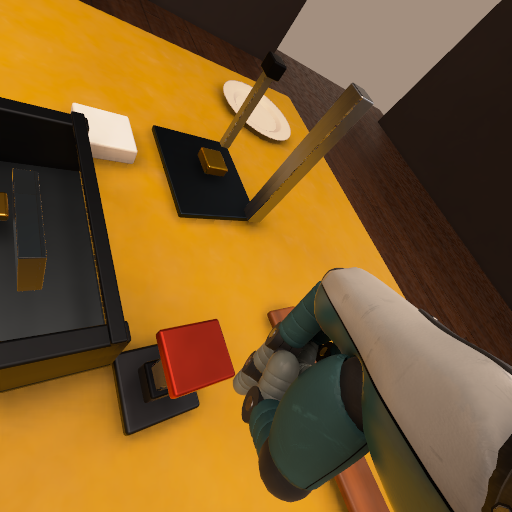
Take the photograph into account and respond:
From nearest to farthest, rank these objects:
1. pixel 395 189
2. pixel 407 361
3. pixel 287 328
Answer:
pixel 407 361 → pixel 287 328 → pixel 395 189

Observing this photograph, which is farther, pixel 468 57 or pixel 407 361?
pixel 468 57

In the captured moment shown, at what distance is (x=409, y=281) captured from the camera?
8.614ft

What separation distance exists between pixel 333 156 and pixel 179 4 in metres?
2.000

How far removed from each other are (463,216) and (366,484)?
487.6 centimetres

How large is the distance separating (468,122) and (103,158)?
5228 mm

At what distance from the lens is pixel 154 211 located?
17.81 inches

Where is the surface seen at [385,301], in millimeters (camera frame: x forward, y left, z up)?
(104, -45, -16)

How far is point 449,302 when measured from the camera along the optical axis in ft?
9.463

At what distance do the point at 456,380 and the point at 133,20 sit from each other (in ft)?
9.905

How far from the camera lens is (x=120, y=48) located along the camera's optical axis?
622 millimetres

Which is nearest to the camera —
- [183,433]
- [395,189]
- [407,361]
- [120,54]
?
[407,361]

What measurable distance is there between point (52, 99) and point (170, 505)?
0.556 m

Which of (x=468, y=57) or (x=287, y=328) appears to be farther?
(x=468, y=57)

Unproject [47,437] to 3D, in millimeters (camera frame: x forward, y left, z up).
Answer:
(259, 182, -159)

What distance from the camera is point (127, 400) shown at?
294 millimetres

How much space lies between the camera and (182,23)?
107.67 inches

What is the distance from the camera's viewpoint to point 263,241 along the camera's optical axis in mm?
561

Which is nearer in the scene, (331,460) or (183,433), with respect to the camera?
(331,460)

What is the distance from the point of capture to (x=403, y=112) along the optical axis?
484.3 centimetres

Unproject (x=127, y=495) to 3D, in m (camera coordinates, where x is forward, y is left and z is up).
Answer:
(0.269, 0.117, -0.217)

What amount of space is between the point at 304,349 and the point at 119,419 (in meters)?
0.234

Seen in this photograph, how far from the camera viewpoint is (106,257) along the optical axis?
0.278 meters
